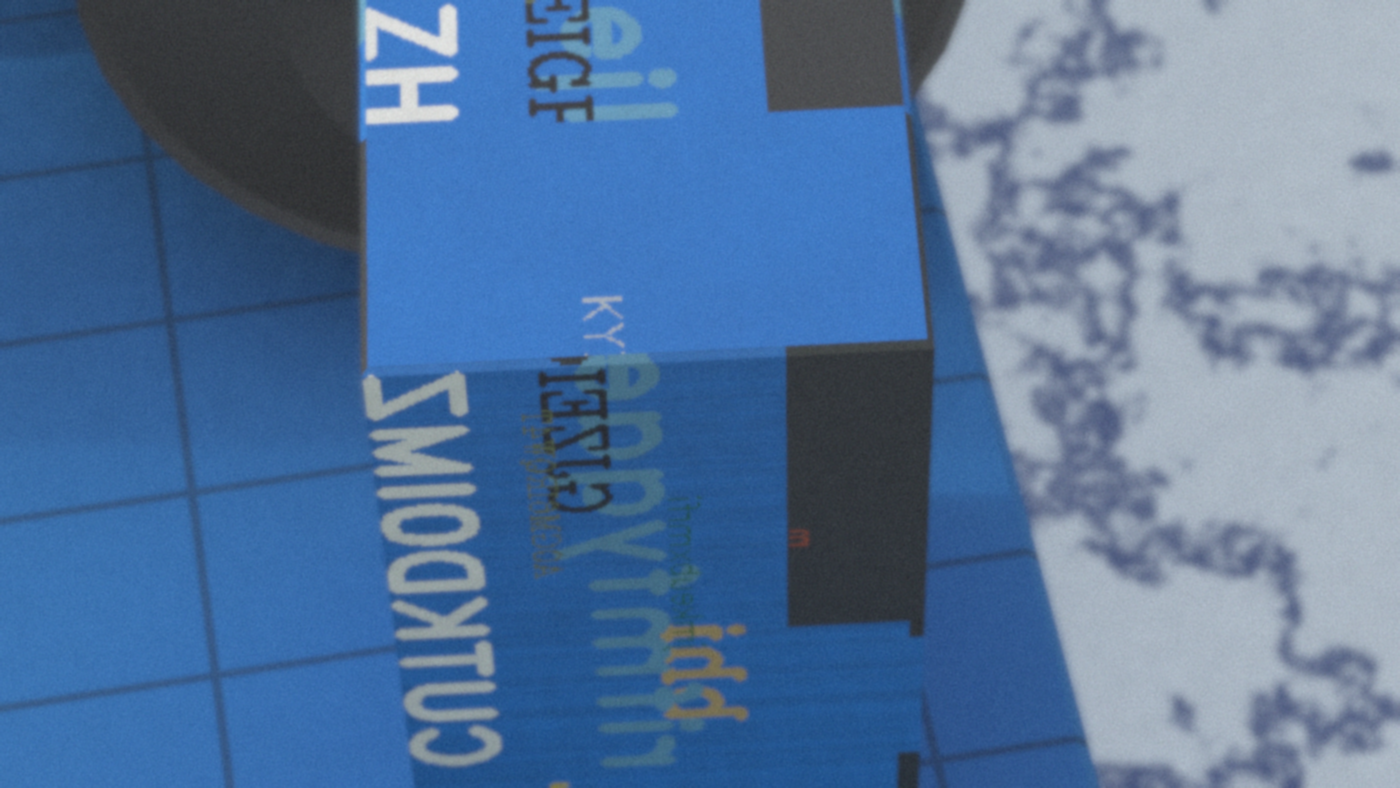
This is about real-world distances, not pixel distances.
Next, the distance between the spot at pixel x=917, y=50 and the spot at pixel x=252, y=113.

around 0.104 metres

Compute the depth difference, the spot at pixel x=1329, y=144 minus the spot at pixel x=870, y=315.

around 1.205 metres

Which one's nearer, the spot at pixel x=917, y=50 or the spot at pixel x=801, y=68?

the spot at pixel x=801, y=68

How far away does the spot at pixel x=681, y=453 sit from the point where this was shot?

around 0.501 metres

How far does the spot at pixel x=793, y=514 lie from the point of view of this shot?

around 0.511 metres

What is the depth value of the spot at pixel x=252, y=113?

around 0.706 metres

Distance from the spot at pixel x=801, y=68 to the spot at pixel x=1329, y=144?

around 1.206 metres

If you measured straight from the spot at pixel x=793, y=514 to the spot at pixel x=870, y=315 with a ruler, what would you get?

around 0.032 metres

